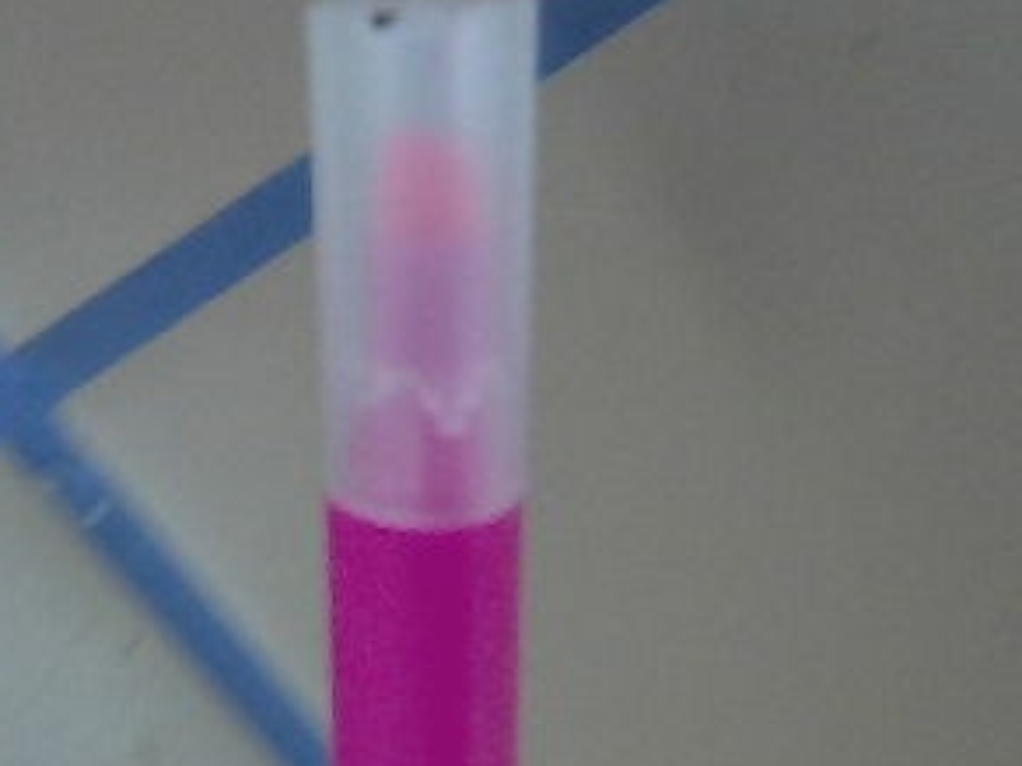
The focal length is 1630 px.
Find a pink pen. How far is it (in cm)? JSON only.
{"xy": [421, 78], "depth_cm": 10.7}
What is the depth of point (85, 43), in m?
0.22
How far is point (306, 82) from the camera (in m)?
0.22
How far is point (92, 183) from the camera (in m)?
0.23
